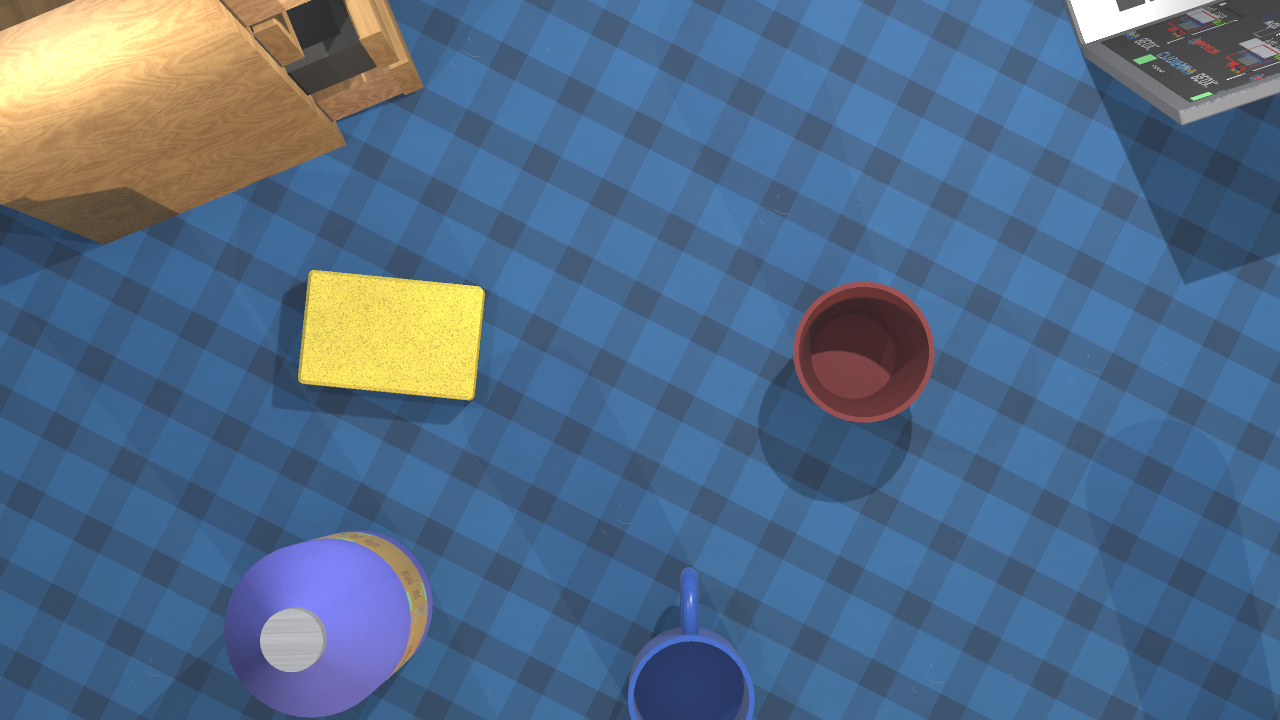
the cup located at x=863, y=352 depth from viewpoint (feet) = 5.3
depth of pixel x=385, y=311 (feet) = 5.2
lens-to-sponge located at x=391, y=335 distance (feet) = 5.2
